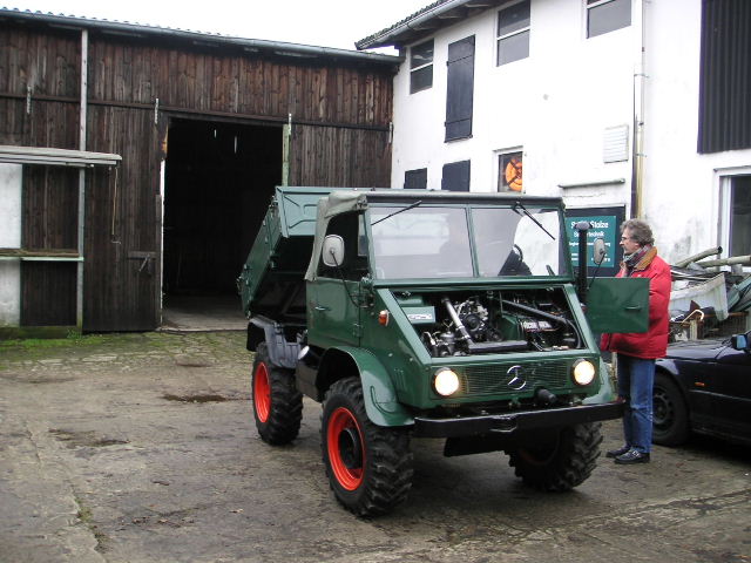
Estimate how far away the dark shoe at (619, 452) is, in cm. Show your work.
Edges: (605, 456), (630, 448)
Real size parallel to the image plane ≈ 19.7 cm
Apparent size = √((630 - 605)² + (456 - 448)²) = 26 px
Focal length ≈ 820 px
Distance = focal length × real size / apparent size = 820 × 19.7 / 26 = 621.3 cm
